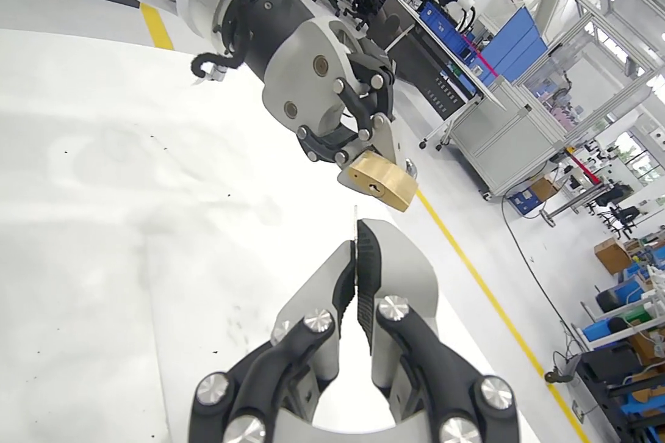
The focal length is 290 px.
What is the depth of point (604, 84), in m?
2.275
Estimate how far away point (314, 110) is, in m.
0.194
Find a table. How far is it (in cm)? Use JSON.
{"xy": [72, 250], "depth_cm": 25.7}
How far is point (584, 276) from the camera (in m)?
3.315
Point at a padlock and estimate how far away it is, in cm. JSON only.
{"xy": [380, 182], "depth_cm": 18.8}
